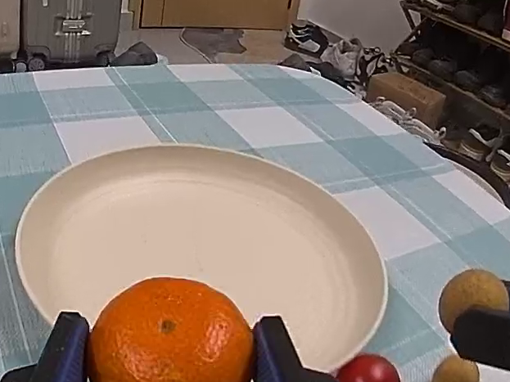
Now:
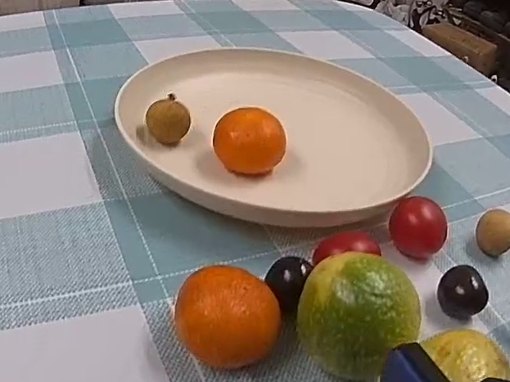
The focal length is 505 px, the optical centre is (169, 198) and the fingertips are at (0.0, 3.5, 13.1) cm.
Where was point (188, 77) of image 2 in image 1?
[111, 180]
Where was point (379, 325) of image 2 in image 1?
out of view
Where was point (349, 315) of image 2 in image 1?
out of view
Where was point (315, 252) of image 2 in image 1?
out of view
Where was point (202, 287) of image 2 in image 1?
out of view
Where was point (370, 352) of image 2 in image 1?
out of view
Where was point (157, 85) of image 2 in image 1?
[73, 195]
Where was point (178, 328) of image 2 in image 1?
out of view
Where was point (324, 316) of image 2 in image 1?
out of view
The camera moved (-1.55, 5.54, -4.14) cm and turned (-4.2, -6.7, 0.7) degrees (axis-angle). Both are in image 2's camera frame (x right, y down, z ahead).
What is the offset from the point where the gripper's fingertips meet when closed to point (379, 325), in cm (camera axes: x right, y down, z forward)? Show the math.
In image 1: out of view, so can't triangulate
Depth ≈ 15.8 cm
Right of the camera ≈ 7.2 cm
Down from the camera ≈ 4.3 cm
From the fingertips = (right, down, depth) - fingertips = (7.2, 4.3, 15.8) - (0.0, 3.5, 13.1) = (7.2, 0.8, 2.7) cm
Is that point where the fingertips would close? no
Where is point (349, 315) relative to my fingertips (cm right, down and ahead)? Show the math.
In image 1: out of view, so can't triangulate
Depth ≈ 16.0 cm
Right of the camera ≈ 6.1 cm
Down from the camera ≈ 4.0 cm
From the fingertips = (right, down, depth) - fingertips = (6.1, 4.0, 16.0) - (0.0, 3.5, 13.1) = (6.1, 0.5, 2.9) cm
Is that point where the fingertips would close? no
